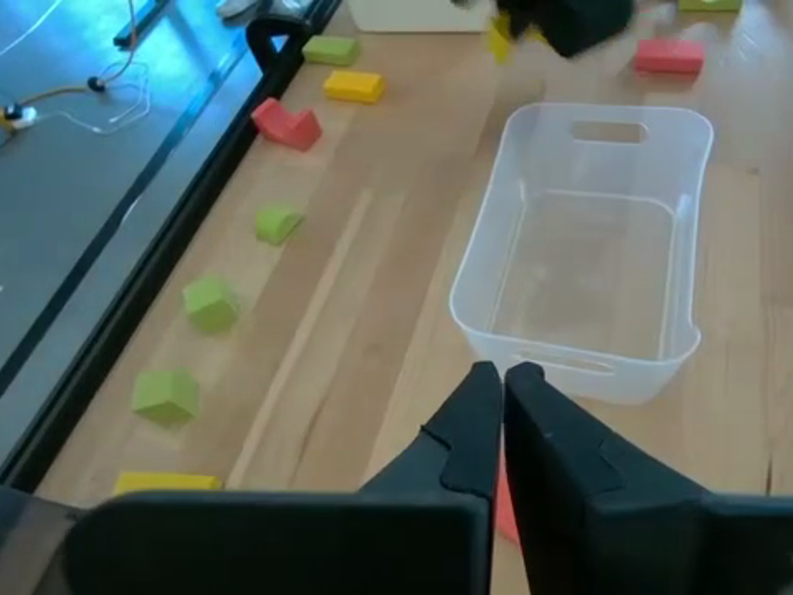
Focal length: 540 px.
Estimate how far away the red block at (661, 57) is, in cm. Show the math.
Physical size ≈ 6.0 cm
Edges: (635, 57), (702, 57)
Apparent size = 702 − 635 = 67 px
Depth = focal length × physical size ÷ apparent size = 540 × 6.0 ÷ 67 = 48.4 cm
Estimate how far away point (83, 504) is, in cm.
36.8
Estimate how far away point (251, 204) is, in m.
0.51
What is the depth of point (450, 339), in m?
0.39
